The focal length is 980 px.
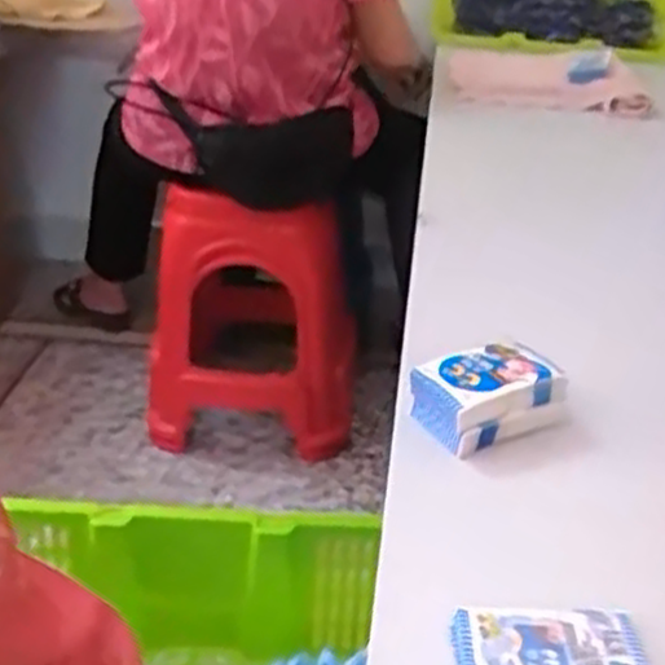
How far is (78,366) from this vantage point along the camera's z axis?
201.7 cm

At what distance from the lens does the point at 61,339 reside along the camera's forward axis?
2.093 metres

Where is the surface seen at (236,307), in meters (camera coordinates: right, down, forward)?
(-0.209, -0.054, 2.169)

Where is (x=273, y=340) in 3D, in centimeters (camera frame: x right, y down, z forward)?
(-12.1, 1.8, 205.0)

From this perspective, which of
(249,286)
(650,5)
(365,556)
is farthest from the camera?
(249,286)

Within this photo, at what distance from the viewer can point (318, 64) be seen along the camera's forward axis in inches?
56.09

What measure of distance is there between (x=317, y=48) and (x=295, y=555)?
766 millimetres

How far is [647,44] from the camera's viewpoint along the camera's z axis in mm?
1732

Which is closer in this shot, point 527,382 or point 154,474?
point 527,382

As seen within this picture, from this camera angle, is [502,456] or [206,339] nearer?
[502,456]

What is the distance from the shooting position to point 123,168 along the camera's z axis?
1930mm

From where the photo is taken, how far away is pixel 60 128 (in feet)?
7.275

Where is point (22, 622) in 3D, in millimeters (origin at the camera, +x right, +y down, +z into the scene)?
(-93, 88, 301)

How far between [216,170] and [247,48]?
19.0cm

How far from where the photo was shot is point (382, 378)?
1.888 metres

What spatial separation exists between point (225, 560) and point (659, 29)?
1201 millimetres

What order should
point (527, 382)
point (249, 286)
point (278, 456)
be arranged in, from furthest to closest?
point (249, 286), point (278, 456), point (527, 382)

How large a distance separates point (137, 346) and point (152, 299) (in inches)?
3.92

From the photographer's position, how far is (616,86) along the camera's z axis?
1483mm

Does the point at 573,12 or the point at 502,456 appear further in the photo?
the point at 573,12

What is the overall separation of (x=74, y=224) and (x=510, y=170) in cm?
112.7

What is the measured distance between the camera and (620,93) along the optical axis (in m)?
1.466
